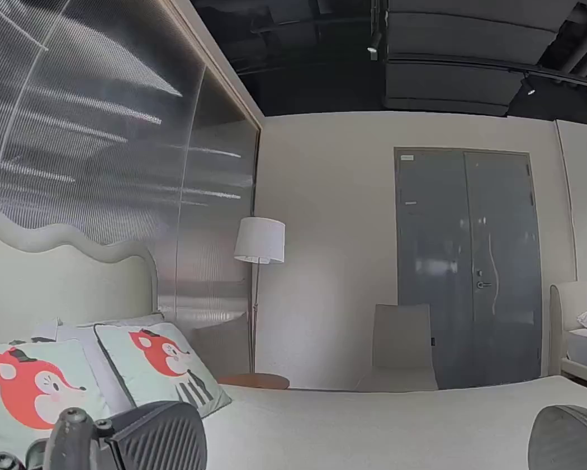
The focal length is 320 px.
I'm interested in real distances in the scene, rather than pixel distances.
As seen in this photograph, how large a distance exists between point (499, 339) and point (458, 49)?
2592 mm

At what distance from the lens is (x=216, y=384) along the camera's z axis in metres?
1.10

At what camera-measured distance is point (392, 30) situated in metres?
1.96

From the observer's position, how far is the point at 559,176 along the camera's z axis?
96.10 inches

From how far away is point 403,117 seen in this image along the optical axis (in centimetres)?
296.7

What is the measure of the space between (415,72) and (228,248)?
217.1 centimetres

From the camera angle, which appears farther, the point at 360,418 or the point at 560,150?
the point at 560,150

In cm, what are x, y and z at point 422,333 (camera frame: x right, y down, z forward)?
(78.3, 61.4, 177.8)

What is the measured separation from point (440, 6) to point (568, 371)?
3128 millimetres

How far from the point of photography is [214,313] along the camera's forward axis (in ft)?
7.40

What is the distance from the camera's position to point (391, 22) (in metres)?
1.88

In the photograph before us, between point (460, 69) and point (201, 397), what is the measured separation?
2.87 m

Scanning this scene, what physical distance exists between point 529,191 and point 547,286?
974mm

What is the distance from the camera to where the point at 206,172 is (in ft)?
7.48

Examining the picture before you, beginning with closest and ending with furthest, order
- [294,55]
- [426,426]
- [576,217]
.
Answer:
1. [426,426]
2. [576,217]
3. [294,55]

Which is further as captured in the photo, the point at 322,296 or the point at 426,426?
the point at 322,296

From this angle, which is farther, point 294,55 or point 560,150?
point 294,55

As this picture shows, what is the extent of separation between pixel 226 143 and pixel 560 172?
3290mm

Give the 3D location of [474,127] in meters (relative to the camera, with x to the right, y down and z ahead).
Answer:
(1.782, -1.151, 2.765)

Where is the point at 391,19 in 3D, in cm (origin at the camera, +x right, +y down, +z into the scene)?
(59.2, -154.3, 185.2)

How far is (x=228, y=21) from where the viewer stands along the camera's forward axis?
9.975ft

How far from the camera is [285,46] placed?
134.33 inches

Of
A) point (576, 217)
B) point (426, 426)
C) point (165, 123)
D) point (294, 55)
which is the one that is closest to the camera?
point (426, 426)
